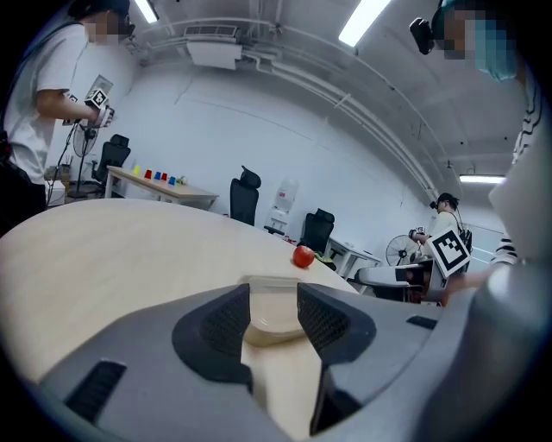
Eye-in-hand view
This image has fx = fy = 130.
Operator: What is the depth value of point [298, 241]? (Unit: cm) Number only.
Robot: 214
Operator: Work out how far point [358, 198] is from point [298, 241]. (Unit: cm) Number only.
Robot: 141
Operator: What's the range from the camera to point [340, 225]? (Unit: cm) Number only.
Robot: 224
